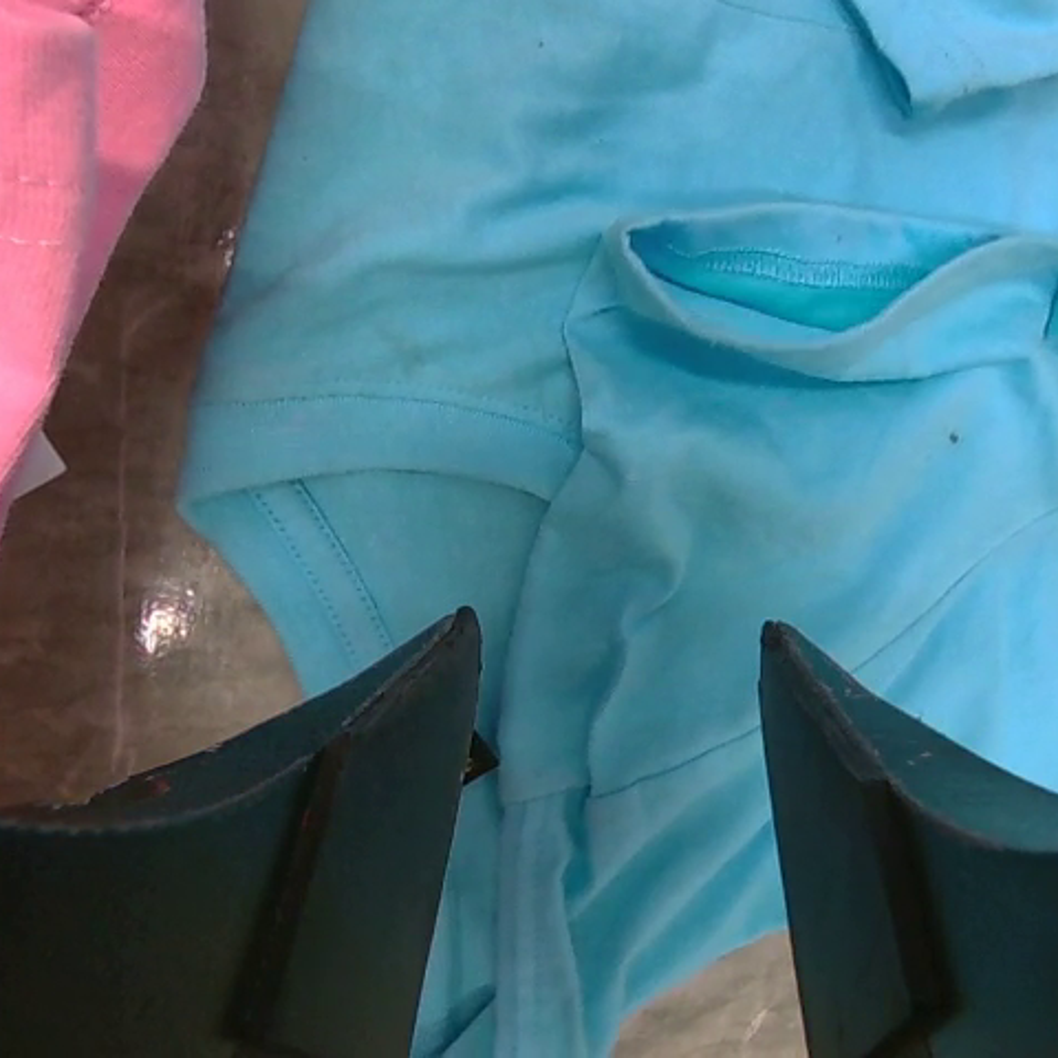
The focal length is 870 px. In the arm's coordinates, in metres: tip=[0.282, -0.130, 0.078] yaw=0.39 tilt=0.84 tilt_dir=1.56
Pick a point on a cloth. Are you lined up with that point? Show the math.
Cloth: at (84, 87)
Going straight down, the gripper lands at: (524, 578)
Error right in the picture ≈ -0.070 m
Error up in the picture ≈ 0.070 m
Picture right, in the arm's axes = (cos(yaw), sin(yaw)) = (cos(0.39), sin(0.39)) = (0.925, 0.380)
Picture up, in the arm's axes = (-sin(yaw), cos(yaw)) = (-0.380, 0.925)
Move = error right × picture right + error up × picture up = -0.070 × (0.925, 0.380) + 0.070 × (-0.380, 0.925) = (-0.091, 0.038) m
Target = tip + move = (0.282, -0.130) + (-0.091, 0.038) = (0.191, -0.092) m
Length of the move = √((-0.091)² + 0.038²) = 0.099 m
Lined up (within 0.02 m)? 0.099 ≥ 0.02, so no
